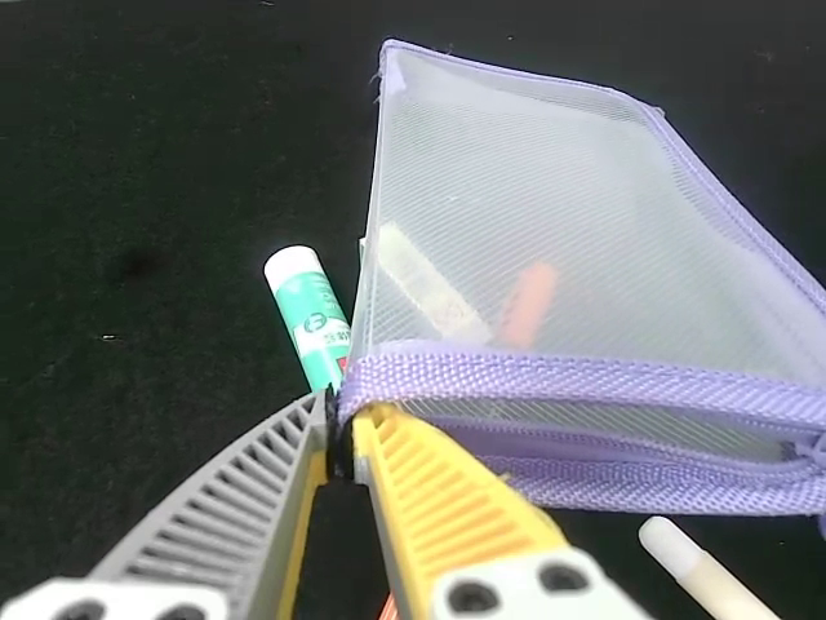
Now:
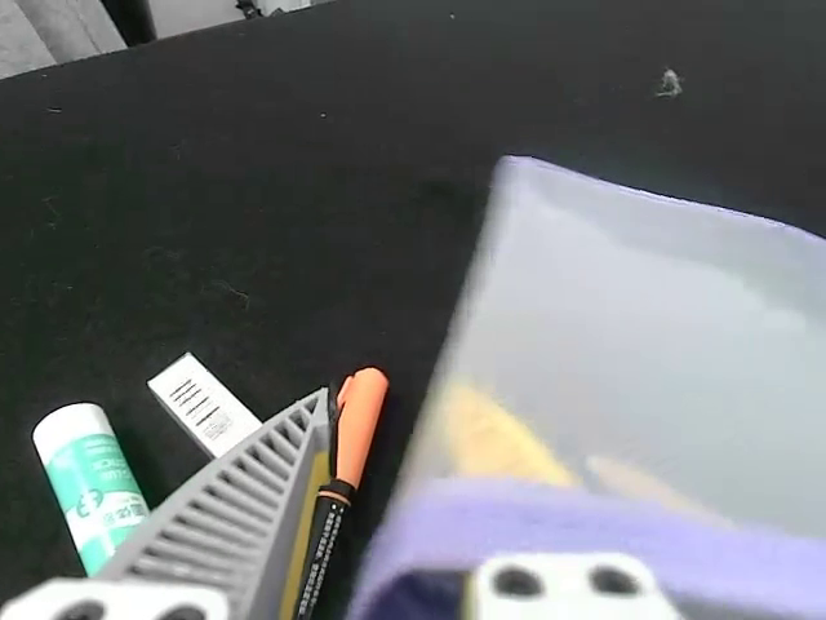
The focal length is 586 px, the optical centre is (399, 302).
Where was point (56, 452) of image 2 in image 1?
[285, 281]
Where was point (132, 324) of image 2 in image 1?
[329, 196]
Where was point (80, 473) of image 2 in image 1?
[307, 299]
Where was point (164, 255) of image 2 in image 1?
[356, 140]
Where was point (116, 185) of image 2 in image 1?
[314, 74]
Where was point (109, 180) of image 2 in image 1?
[307, 68]
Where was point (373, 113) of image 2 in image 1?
[552, 35]
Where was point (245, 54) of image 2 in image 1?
out of view
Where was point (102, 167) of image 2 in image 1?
[301, 56]
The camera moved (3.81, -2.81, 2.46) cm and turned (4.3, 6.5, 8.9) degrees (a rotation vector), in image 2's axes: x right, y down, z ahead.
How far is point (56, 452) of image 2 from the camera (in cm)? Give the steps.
Match in image 1: (285, 281)
Lens distortion: small
Without the rotation = (285, 281) rotated by (-4.3, -6.5, -8.9) degrees = (216, 349)
Shift in x = 216 − 56 = 160 px
Pixels from centre = 216 − 399 = -183 px
Depth = (focal length × move right − pixels from centre × move ahead) ÷ shift = (586 × 3.81 − (-183) × 2.46) ÷ 160 = (2232.66 − (-450.18)) ÷ 160 = 2682.84 ÷ 160 = 16.8 cm
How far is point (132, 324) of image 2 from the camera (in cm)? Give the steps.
Match in image 1: (329, 196)
Lens distortion: small
Without the rotation = (329, 196) rotated by (-4.3, -6.5, -8.9) degrees = (249, 256)
Shift in x = 249 − 132 = 117 px
Pixels from centre = 249 − 399 = -150 px
Depth = (focal length × move right − pixels from centre × move ahead) ÷ shift = (586 × 3.81 − (-150) × 2.46) ÷ 117 = (2232.66 − (-369)) ÷ 117 = 2601.66 ÷ 117 = 22.2 cm
